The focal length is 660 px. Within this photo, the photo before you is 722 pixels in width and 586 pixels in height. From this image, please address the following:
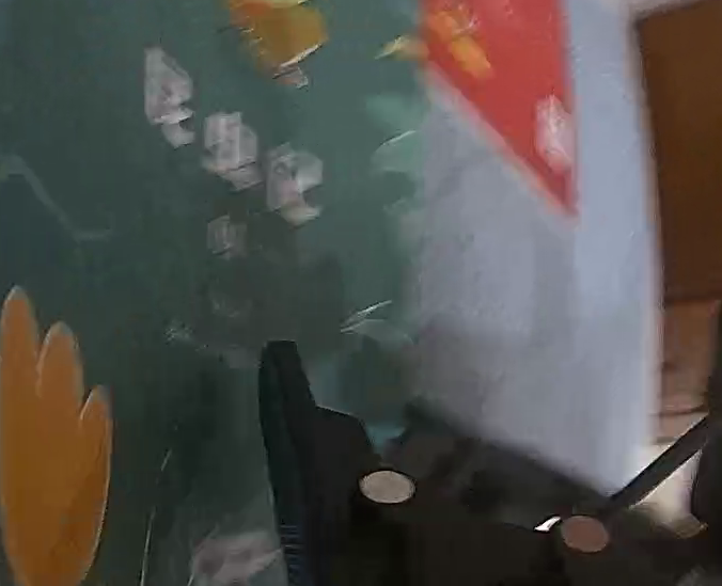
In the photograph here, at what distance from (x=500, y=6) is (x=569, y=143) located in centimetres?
9.1

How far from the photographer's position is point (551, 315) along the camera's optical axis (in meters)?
0.313

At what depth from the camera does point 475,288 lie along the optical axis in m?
0.250

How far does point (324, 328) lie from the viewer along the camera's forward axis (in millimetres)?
174

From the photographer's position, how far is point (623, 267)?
0.436 meters

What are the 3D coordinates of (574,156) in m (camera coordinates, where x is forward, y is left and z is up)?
(0.361, -0.125, 0.073)

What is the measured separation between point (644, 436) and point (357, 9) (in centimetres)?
42.4

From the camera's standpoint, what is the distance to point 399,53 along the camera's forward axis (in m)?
0.217

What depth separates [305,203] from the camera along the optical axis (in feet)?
0.562

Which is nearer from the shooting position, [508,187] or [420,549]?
[420,549]

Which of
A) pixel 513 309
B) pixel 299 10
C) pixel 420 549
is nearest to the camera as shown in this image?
pixel 420 549

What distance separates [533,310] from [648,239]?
0.292 meters

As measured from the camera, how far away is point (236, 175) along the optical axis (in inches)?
5.91

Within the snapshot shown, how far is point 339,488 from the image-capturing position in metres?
0.090

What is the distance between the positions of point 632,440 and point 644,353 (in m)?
0.072

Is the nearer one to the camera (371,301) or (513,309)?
(371,301)

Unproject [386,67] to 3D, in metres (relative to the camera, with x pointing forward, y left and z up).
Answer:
(0.209, -0.010, 0.073)

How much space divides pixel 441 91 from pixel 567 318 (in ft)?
0.486

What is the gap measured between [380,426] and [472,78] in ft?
0.486

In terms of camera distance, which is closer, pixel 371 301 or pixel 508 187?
pixel 371 301

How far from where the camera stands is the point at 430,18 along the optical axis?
24.2cm

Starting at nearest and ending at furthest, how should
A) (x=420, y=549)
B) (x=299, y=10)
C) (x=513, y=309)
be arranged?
(x=420, y=549) → (x=299, y=10) → (x=513, y=309)

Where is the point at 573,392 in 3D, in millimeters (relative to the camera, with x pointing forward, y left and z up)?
(338, -115, -54)
